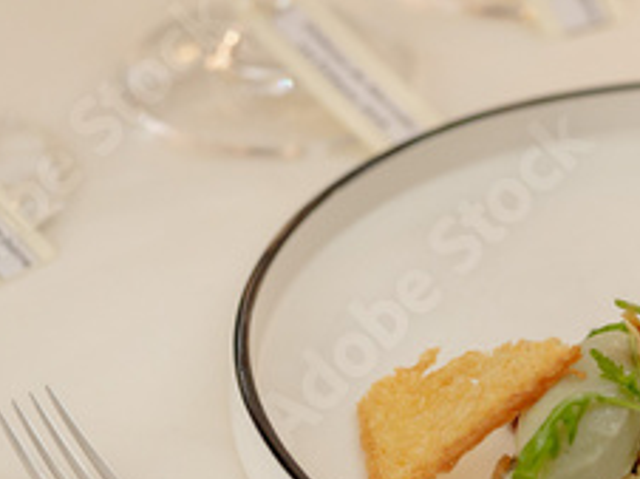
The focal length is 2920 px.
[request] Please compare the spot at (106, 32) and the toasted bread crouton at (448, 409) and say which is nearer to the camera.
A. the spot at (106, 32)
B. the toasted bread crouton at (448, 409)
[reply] B
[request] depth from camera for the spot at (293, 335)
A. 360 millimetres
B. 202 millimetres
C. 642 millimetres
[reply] C
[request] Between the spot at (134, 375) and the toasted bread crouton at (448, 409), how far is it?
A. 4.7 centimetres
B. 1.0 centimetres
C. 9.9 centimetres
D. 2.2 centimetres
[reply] C
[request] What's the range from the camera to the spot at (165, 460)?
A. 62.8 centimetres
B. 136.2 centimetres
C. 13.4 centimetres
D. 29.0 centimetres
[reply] A
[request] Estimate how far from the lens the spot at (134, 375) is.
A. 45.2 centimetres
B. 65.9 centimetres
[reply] B
